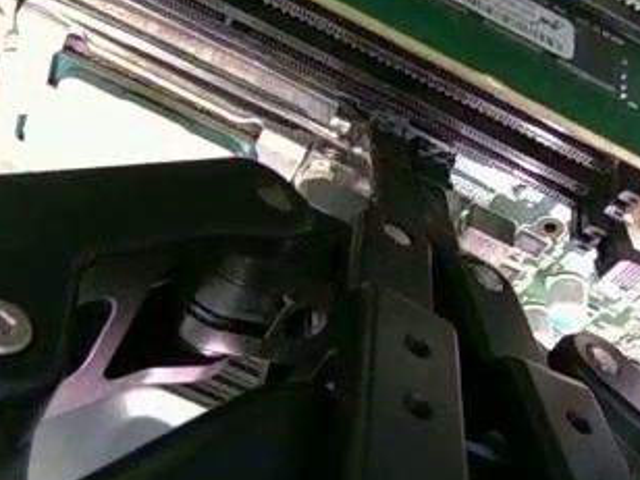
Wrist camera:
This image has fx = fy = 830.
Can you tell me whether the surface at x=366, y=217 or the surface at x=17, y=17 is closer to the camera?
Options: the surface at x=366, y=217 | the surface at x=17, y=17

the surface at x=366, y=217

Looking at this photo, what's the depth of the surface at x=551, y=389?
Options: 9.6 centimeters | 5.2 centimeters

9.6 centimeters

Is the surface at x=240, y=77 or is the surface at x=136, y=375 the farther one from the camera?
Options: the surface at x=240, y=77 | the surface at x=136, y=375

the surface at x=240, y=77

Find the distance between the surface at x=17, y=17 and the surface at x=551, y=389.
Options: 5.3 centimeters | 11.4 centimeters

11.4 centimeters

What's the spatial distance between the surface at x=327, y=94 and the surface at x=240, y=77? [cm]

1.7 centimeters.

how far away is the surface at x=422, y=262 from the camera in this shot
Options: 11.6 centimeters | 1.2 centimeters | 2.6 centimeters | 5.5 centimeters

11.6 centimeters

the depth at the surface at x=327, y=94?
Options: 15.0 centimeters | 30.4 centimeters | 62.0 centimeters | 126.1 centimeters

15.0 centimeters

